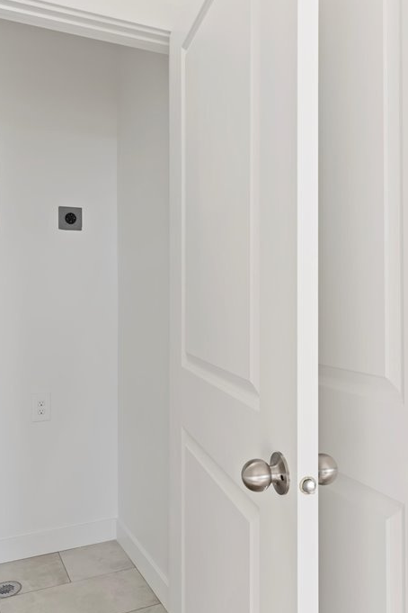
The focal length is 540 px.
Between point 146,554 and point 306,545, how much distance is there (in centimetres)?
163

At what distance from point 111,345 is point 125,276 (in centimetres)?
35

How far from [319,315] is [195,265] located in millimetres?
368

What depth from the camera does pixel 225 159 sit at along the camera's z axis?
1.11 metres

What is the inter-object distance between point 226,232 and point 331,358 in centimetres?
33

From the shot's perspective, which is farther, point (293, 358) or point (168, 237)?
point (168, 237)

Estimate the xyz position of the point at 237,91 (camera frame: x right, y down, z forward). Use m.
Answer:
(0.06, -0.42, 1.03)

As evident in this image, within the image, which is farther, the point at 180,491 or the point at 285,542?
the point at 180,491

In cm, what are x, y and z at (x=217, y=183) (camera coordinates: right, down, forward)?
(3, -27, 117)

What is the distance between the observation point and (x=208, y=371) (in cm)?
128

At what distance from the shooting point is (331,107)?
1.03m

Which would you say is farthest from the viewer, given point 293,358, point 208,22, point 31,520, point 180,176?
point 31,520

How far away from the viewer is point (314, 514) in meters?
0.78

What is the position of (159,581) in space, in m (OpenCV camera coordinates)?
(-0.17, 1.04, 2.06)

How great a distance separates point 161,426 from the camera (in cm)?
211

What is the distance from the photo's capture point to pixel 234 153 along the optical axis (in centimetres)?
105

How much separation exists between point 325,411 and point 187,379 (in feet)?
1.49

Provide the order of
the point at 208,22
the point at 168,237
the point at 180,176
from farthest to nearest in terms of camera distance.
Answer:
1. the point at 168,237
2. the point at 180,176
3. the point at 208,22

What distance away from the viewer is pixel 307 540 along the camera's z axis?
78cm

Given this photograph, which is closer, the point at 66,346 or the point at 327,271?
the point at 327,271

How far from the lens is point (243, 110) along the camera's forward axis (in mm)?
1005

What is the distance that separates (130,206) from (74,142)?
41cm

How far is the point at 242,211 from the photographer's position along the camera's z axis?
1012 mm
